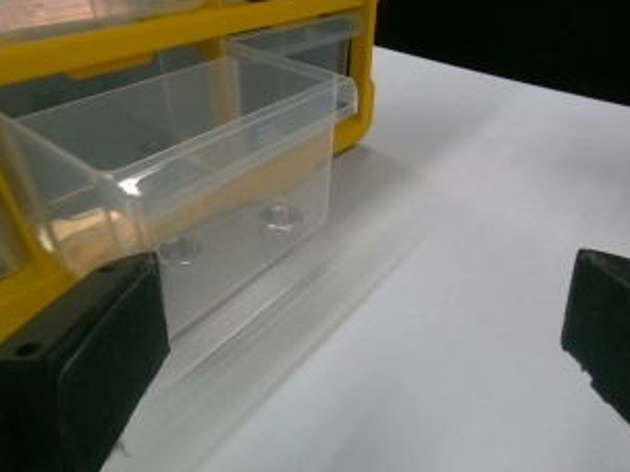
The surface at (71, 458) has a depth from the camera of 62mm.
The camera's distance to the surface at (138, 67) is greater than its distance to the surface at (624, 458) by 45mm.
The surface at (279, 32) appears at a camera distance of 260mm.
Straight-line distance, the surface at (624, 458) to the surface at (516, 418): 40mm.
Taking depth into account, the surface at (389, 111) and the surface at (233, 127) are 311mm apart.
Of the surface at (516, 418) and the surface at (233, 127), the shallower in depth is the surface at (233, 127).
